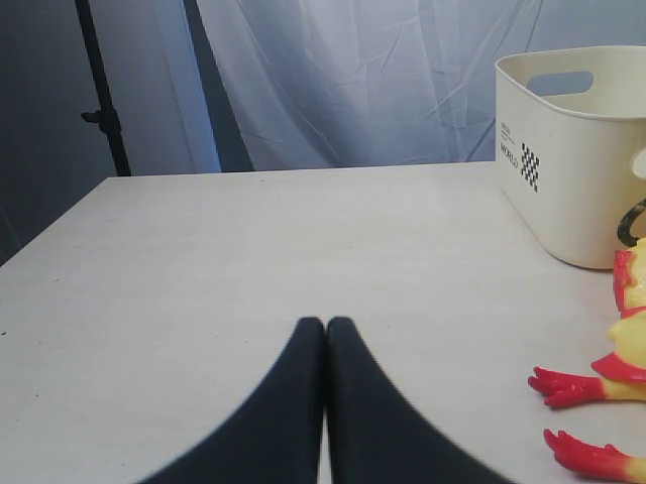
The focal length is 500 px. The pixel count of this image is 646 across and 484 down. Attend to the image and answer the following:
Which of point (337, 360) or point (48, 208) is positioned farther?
point (48, 208)

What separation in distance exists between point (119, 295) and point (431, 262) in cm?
30.9

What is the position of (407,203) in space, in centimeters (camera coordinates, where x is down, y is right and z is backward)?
(-2.0, 10.5, -60.3)

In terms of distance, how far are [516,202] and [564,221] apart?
0.329 feet

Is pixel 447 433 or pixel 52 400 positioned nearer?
pixel 447 433

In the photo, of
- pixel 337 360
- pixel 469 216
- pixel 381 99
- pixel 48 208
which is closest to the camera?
pixel 337 360

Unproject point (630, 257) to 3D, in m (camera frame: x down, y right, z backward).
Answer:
(0.030, 0.240, -0.389)

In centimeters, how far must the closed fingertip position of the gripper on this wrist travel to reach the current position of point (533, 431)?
26.0

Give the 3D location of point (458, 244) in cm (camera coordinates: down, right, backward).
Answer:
(2.6, 14.2, -51.3)

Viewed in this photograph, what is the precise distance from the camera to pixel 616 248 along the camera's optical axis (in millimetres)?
430

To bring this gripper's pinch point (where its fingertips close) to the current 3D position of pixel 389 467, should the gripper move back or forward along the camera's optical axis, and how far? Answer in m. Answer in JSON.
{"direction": "back", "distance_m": 0.058}

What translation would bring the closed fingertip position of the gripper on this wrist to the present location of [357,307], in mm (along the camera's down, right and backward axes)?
(46, 31, -321)

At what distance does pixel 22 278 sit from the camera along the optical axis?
53.9 cm

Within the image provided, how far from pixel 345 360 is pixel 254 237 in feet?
1.578

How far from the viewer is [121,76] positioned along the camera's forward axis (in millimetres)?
1110

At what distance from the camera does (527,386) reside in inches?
13.71

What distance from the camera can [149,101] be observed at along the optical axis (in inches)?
45.05

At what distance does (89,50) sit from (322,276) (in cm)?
58.0

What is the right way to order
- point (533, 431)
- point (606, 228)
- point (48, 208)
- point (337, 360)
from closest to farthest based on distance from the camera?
1. point (337, 360)
2. point (533, 431)
3. point (606, 228)
4. point (48, 208)

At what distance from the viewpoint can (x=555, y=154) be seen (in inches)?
16.51

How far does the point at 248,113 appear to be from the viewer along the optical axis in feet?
3.314

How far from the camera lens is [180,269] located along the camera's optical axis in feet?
1.721

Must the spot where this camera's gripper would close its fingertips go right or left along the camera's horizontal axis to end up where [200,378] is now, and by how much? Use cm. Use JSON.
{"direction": "left", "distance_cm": 9.5}

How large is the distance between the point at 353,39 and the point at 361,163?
23.2 centimetres

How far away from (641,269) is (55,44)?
1.098m

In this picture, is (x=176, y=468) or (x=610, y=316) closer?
(x=176, y=468)

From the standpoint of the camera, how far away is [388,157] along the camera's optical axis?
3.024 feet
